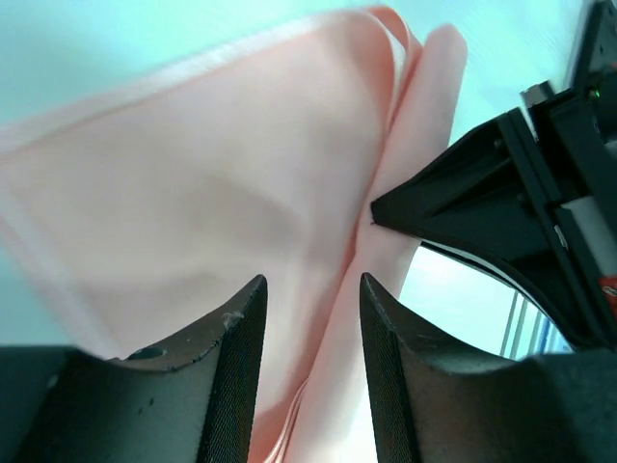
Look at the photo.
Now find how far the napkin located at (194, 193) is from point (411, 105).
approx. 135mm

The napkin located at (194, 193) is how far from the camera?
approx. 163mm

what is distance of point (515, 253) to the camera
approx. 145mm

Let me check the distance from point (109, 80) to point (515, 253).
approx. 168mm

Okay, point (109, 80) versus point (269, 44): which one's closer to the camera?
point (109, 80)

